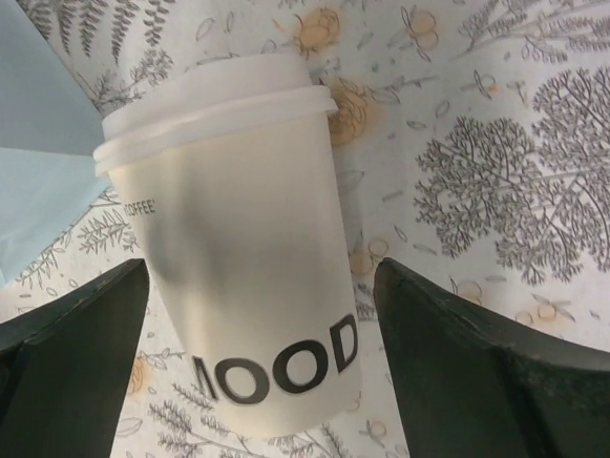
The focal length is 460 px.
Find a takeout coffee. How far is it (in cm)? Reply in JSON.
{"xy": [212, 155], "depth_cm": 13.1}
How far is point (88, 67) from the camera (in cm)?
24.0
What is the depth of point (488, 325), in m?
0.090
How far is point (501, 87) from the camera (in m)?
0.186
